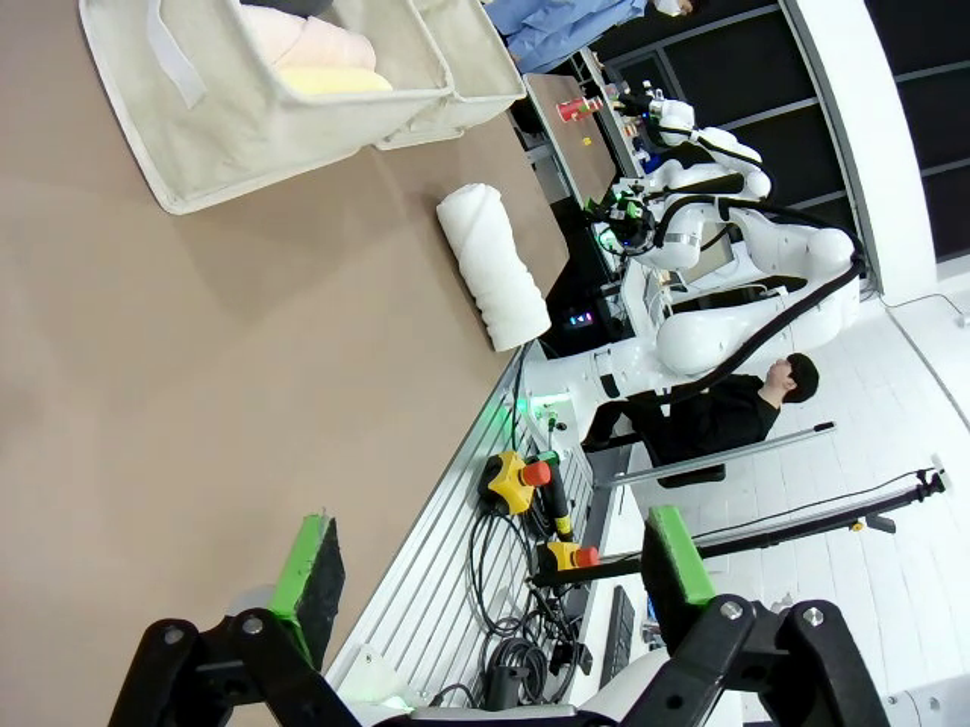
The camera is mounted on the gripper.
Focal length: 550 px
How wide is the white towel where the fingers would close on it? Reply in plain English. Something like 0.073 m.
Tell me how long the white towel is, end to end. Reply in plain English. 0.207 m.
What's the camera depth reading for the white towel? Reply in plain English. The depth is 0.657 m.
